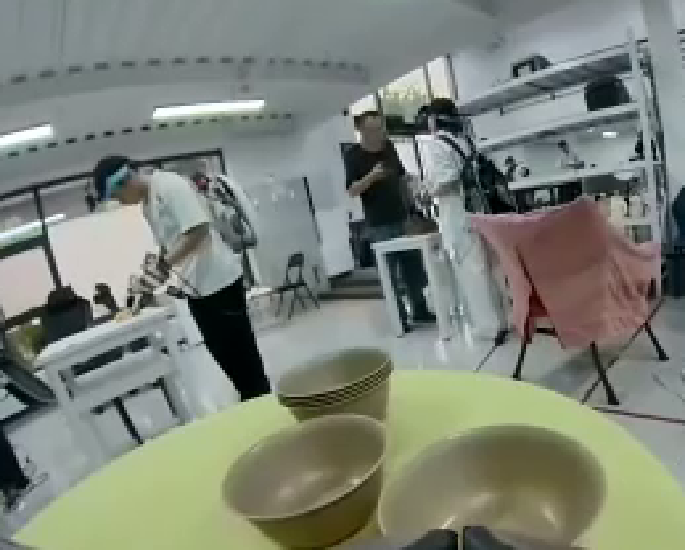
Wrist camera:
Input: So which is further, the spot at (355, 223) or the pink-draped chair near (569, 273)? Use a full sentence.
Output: Out of the spot at (355, 223) and the pink-draped chair near (569, 273), the one further from the camera is the spot at (355, 223).
